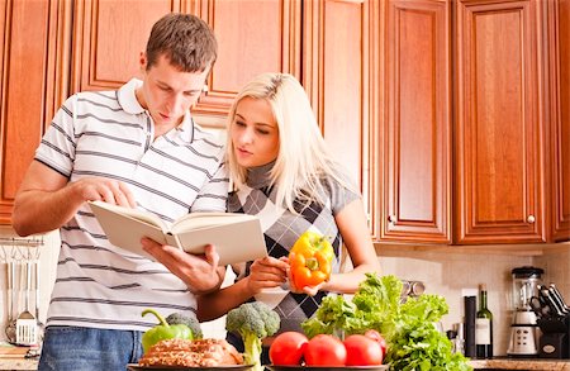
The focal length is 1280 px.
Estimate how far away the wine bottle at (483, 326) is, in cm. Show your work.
Endpoints: (484, 286), (483, 359)
Actual size ≈ 29.3 cm
Apparent size = √((484 − 483)² + (359 − 286)²) = 73 px
Distance from the camera = focal length × actual size ÷ apparent size = 1280 × 29.3 ÷ 73 = 513.8 cm
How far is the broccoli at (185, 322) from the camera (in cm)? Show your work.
Endpoints: (167, 316), (203, 337)
Actual size ≈ 8.4 cm
Apparent size = √((203 − 167)² + (337 − 316)²) = 42 px
Distance from the camera = focal length × actual size ÷ apparent size = 1280 × 8.4 ÷ 42 = 256.0 cm
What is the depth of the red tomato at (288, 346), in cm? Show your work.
Endpoints: (269, 347), (305, 347)
Actual size ≈ 7.0 cm
Apparent size = 305 − 269 = 36 px
Distance from the camera = focal length × actual size ÷ apparent size = 1280 × 7.0 ÷ 36 = 248.9 cm
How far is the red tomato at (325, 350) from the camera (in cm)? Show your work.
Endpoints: (304, 351), (346, 351)
Actual size ≈ 7.9 cm
Apparent size = 346 − 304 = 42 px
Distance from the camera = focal length × actual size ÷ apparent size = 1280 × 7.9 ÷ 42 = 240.8 cm
